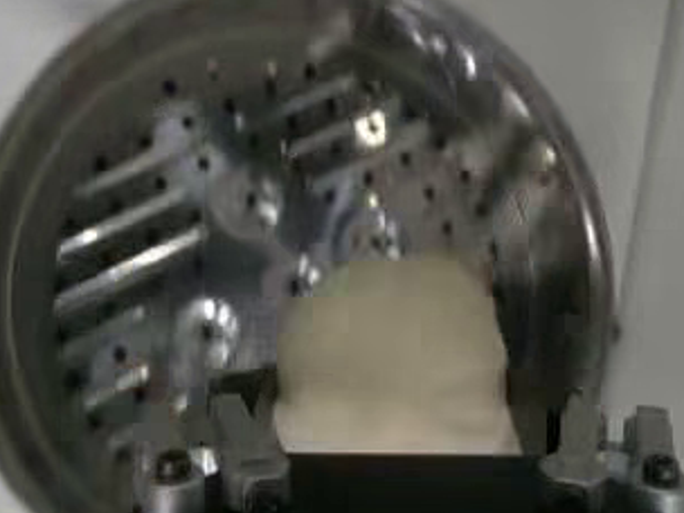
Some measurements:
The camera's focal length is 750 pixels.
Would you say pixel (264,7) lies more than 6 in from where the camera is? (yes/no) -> Yes.
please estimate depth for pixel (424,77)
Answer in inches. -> 15.7
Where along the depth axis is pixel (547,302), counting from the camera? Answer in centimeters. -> 37.9
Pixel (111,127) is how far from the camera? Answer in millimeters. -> 382
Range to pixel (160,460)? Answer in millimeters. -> 155
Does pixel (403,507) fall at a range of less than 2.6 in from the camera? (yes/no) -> No.
